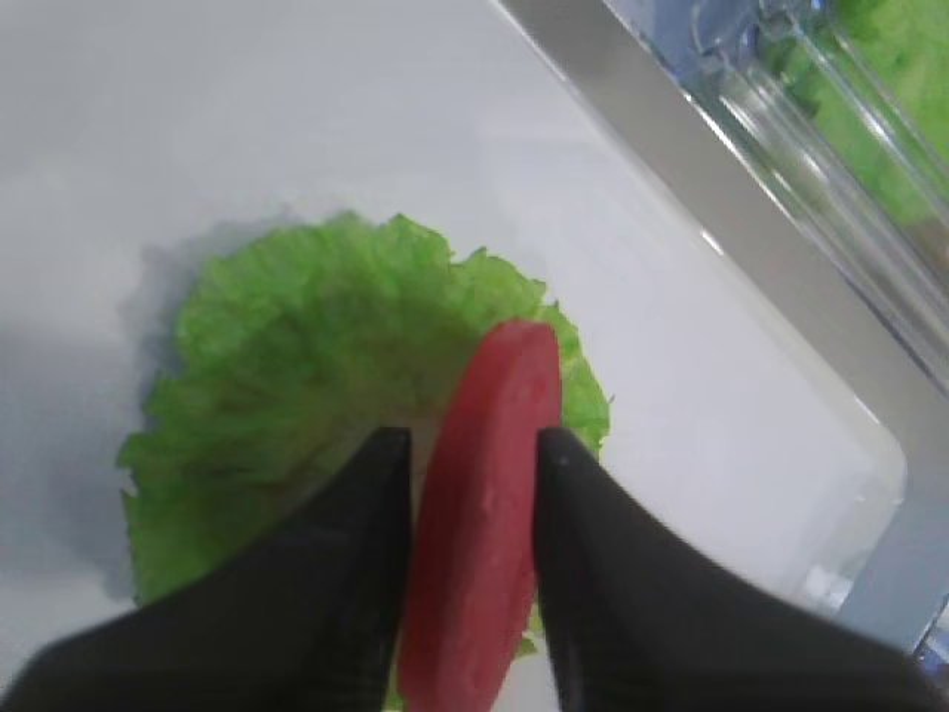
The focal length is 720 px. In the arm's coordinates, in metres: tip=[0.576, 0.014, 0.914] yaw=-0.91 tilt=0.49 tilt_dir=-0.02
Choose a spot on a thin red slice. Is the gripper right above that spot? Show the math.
Thin red slice: pixel (469, 597)
Spot straight below the gripper: (476, 482)
Error right in the image ≈ -0.001 m
Error up in the image ≈ -0.018 m
Image right, in the arm's axes = (cos(yaw), sin(yaw)) = (cos(-0.91), sin(-0.91)) = (0.614, -0.790)
Image up, in the arm's axes = (-sin(yaw), cos(yaw)) = (0.790, 0.614)
Move = error right × image right + error up × image up = -0.001 × (0.614, -0.790) + (-0.018) × (0.790, 0.614) = (-0.015, -0.010) m
Goal = tip + move = (0.576, 0.014) + (-0.015, -0.010) = (0.561, 0.004) m
Length of the move = √((-0.015)² + (-0.010)²) = 0.018 m
Lined up (within 0.02 m)? 0.018 < 0.02, so yes
